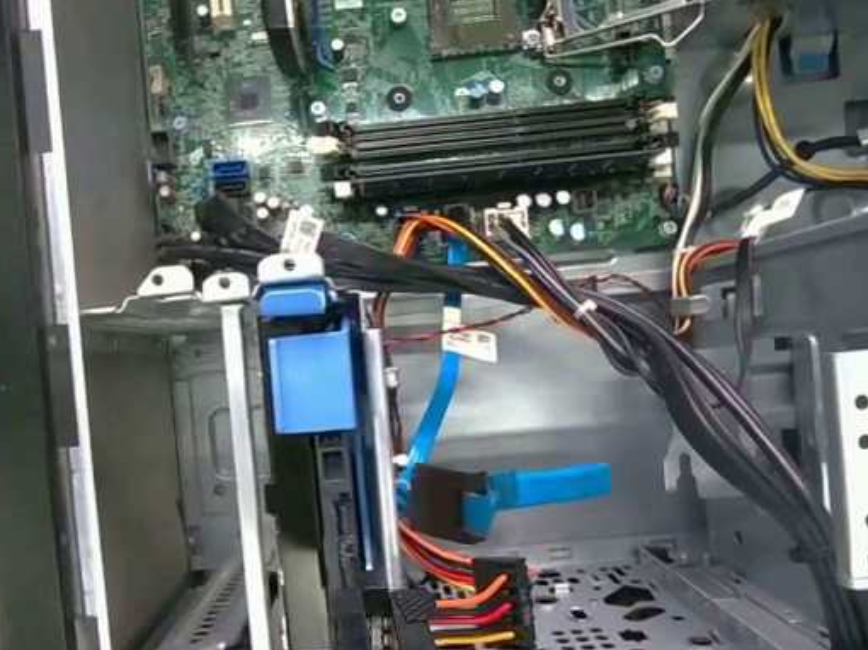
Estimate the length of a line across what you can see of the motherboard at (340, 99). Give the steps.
Actual size: about 24.1 cm
Edges: (150, 99), (671, 99)
Size in pixels = 671 - 150 = 521 px
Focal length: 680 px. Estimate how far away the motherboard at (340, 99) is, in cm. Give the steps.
Distance from the camera = focal length * actual size / size in pixels = 680 * 24.1 / 521 = 31.5 cm
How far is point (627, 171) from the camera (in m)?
0.31
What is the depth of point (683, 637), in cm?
24.1
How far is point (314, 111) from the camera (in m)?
0.32
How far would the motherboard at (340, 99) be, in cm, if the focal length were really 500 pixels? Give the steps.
Distance from the camera = focal length * actual size / size in pixels = 500 * 24.1 / 521 = 23.1 cm
